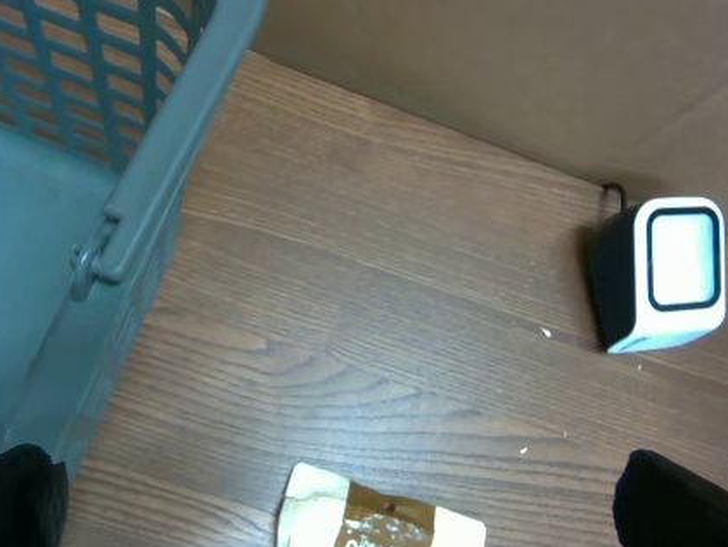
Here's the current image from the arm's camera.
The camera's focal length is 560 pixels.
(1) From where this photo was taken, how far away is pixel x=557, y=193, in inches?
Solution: 22.2 in.
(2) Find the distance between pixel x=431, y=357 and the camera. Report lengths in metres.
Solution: 0.477 m.
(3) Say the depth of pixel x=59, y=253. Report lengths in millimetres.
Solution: 406 mm.
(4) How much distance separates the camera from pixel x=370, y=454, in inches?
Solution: 17.3 in.
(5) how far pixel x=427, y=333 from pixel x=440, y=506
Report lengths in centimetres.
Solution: 13.8 cm.
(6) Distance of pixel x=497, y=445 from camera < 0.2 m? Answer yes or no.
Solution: No.
